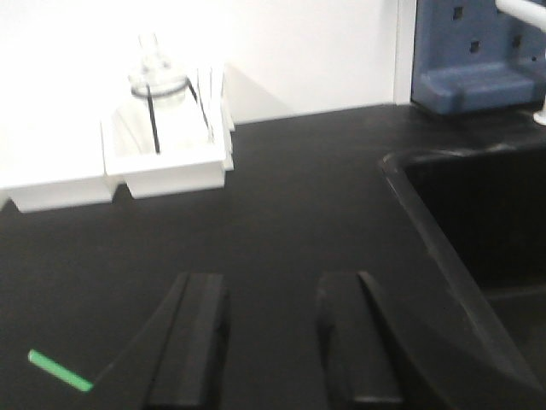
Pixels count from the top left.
The surface at (x=139, y=195) lies at roughly 58 cm from the camera.
The range from the camera to the surface at (x=185, y=23) is 67 cm.
The surface at (x=356, y=110) has a depth from the camera of 74 cm.
The surface at (x=211, y=230) has a depth from the camera of 50 cm.
Comparing the surface at (x=177, y=246) and the surface at (x=282, y=298), the smaller distance from the camera belongs to the surface at (x=282, y=298).
Seen from the camera, the surface at (x=138, y=111) lies at a depth of 63 cm.
